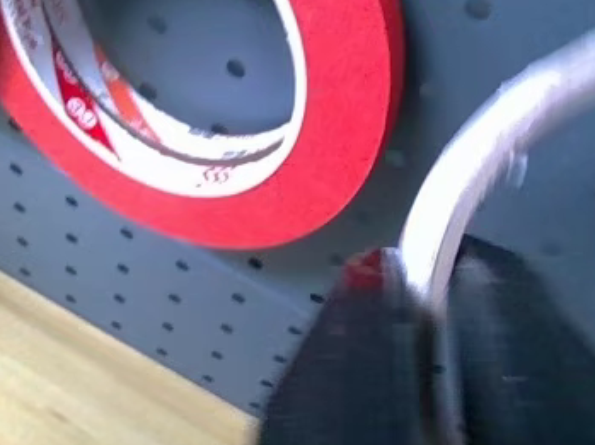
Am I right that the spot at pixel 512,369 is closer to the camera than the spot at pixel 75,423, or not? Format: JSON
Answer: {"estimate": true}
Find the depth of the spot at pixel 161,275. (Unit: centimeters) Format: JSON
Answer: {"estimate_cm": 27.3}
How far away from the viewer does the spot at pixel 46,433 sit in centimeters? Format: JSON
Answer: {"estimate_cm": 28.9}
